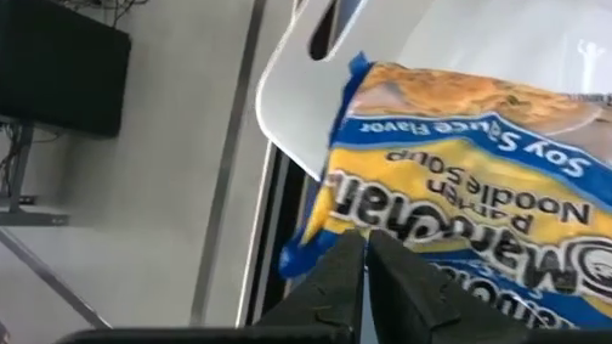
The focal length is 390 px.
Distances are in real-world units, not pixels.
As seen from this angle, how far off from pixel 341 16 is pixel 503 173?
0.590 ft

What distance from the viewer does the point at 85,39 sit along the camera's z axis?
2.113m

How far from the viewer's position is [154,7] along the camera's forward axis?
7.223 feet

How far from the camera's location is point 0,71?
184.7 centimetres

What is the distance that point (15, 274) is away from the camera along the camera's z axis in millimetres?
2763

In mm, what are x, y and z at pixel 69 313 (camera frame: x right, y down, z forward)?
(-1301, 779, 2222)

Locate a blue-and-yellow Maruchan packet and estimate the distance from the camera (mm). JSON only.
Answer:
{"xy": [508, 186], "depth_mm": 122}

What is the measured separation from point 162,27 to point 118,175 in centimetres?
82.3

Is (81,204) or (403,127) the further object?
(81,204)

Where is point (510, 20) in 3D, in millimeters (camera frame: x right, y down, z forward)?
(106, -78, 196)

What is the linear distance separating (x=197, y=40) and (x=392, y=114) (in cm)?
194.0

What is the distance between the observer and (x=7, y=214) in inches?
93.21

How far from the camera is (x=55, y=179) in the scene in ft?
8.728

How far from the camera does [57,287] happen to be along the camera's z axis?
7.855 ft

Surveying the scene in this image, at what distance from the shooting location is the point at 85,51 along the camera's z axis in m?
2.115

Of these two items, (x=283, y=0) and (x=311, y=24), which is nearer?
(x=311, y=24)

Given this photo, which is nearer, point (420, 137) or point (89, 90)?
point (420, 137)

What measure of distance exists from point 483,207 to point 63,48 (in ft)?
7.829
